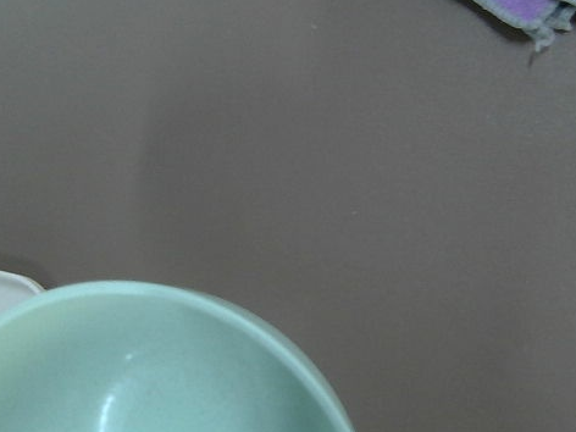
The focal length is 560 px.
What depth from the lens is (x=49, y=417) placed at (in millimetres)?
197

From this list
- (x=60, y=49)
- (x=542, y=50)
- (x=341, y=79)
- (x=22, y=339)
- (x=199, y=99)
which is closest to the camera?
(x=22, y=339)

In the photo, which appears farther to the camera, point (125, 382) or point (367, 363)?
point (367, 363)

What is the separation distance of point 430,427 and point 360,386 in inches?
1.64

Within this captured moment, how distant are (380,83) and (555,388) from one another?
183mm

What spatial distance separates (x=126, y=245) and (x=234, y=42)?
139 mm

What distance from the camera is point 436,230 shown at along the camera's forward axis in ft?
0.969

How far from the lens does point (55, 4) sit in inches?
14.82

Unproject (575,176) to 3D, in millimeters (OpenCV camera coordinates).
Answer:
(144, -20, 275)

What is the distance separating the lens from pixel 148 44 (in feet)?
1.162

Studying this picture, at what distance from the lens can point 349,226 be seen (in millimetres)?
310

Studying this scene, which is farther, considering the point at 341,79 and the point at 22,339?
the point at 341,79

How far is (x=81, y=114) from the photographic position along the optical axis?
36.7cm

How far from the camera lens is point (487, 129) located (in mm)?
289

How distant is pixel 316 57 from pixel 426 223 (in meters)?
0.112

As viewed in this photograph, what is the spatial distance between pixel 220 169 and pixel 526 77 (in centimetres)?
17.6

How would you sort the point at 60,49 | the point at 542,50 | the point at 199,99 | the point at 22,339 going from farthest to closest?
the point at 60,49 → the point at 199,99 → the point at 542,50 → the point at 22,339

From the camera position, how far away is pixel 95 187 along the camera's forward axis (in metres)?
0.361

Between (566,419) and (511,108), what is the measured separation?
159 millimetres

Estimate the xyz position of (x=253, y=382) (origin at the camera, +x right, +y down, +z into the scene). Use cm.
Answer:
(-1.2, 5.8, 19.8)

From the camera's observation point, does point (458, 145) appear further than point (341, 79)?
No

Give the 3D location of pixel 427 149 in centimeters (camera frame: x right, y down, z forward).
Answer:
(7.5, -3.6, 29.8)

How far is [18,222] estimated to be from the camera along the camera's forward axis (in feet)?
1.238
